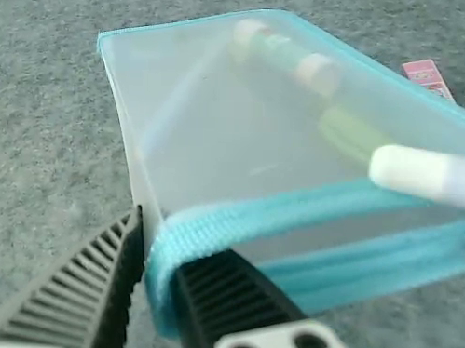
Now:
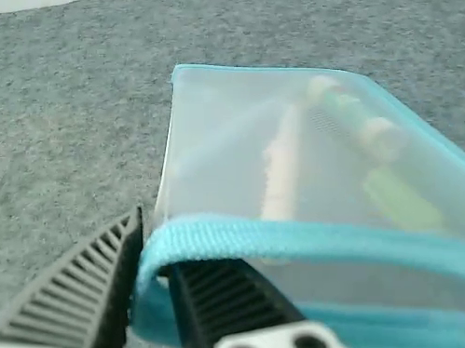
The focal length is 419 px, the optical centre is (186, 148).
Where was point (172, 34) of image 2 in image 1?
[58, 8]
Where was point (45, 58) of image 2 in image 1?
out of view
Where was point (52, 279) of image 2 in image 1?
on the gripper
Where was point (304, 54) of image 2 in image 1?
[192, 12]
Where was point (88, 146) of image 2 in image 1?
out of view
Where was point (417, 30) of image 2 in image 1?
out of view
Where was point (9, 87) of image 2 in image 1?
out of view
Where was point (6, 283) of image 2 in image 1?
out of view
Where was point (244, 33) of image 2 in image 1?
out of view
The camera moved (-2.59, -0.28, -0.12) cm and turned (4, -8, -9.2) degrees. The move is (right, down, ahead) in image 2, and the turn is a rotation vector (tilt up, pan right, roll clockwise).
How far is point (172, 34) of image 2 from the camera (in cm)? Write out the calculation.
In image 1: (58, 8)
Lens distortion: small
Without the rotation = (58, 8) rotated by (-4, 8, 9.2) degrees = (142, 30)
Parallax in x = 142 - 172 = -30 px
Pixels from centre = 142 - 186 = -44 px
Depth = (focal length · move right - pixels from centre · move ahead) / parallax = (419 · (-2.59) - (-44) · (-0.12)) / (-30) = (-1085.21 - 5.28) / (-30) = -1090.49 / (-30) = 36.3 cm
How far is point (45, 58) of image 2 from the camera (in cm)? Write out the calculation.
In image 1: out of view, so can't triangulate
Estimated depth ≈ 36.5 cm
